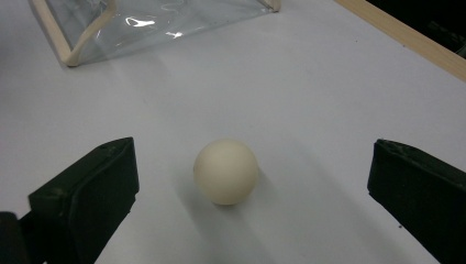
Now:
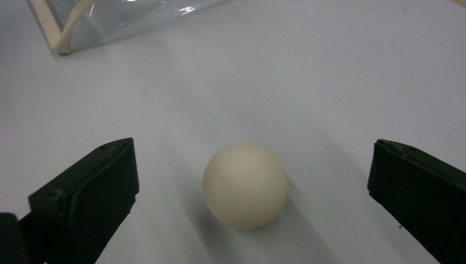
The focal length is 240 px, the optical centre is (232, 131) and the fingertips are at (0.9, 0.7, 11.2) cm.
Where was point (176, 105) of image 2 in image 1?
[169, 111]
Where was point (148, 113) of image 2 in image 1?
[146, 118]
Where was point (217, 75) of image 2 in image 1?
[203, 88]
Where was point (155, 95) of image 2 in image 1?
[152, 103]
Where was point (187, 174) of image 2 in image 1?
[179, 167]
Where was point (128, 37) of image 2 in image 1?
[128, 55]
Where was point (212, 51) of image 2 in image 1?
[200, 69]
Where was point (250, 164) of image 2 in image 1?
[231, 155]
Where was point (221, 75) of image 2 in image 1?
[207, 88]
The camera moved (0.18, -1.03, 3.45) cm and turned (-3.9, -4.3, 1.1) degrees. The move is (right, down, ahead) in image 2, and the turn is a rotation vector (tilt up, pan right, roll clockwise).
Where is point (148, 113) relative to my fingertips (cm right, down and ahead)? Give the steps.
Match in image 1: (146, 118)
Lens distortion: small
Corrected for the turn = (146, 118) rotated by (3.9, 4.3, -1.1) degrees = (165, 103)
Shift in x = 165 - 148 = 17 px
Pixels from centre = 165 - 232 = -67 px
Depth = (focal length * move right - pixels from centre * move ahead) / shift = (240 * 0.18 - (-67) * 3.45) / 17 = (43.2 - (-231.15)) / 17 = 274.35 / 17 = 16.1 cm
Right of the camera = (x - centre x) * depth / focal length = (148 - 232) * 16.1 / 240 = -5.6 cm
Down from the camera = (y - centre y) * depth / focal length = (113 - 131) * 16.1 / 240 = -1.2 cm
Offset = (right, down, depth) - fingertips = (-5.6, -1.2, 16.1) - (0.9, 0.7, 11.2) = (-6.5, -1.9, 4.9) cm
Between the fingers? no
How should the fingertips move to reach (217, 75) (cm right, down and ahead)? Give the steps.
Match in image 1: (203, 88)
Lens distortion: small
Corrected for the turn = (203, 88) rotated by (3.9, 4.3, -1.1) degrees = (220, 72)
Shift in x = 220 - 217 = 3 px, too small to triangulate
Depth by eye: about 17.5 cm
Right of the camera = (x - centre x) * depth / focal length = (217 - 232) * 17.5 / 240 = -1.1 cm
Down from the camera = (y - centre y) * depth / focal length = (75 - 131) * 17.5 / 240 = -4.1 cm
Offset = (right, down, depth) - fingertips = (-1.1, -4.1, 17.5) - (0.9, 0.7, 11.2) = (-2.0, -4.8, 6.3) cm
Between the fingers? no
